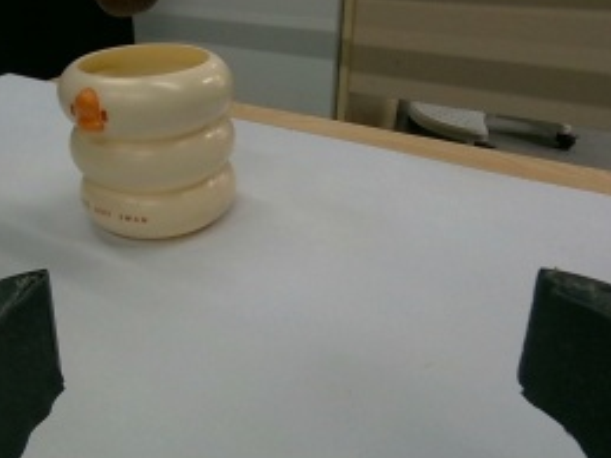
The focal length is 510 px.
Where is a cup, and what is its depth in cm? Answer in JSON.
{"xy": [152, 140], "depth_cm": 28.5}
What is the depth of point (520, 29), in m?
1.20
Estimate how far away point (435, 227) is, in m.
0.33
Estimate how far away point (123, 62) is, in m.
0.33
